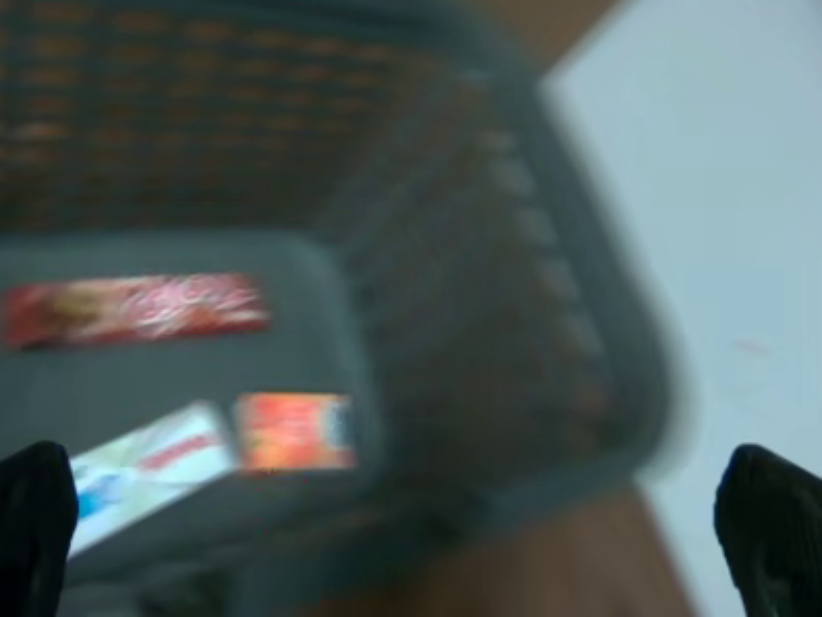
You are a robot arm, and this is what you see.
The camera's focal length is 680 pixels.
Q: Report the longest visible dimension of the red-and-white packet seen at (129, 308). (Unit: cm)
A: 17.2 cm
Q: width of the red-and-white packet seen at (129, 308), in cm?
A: 4.4 cm
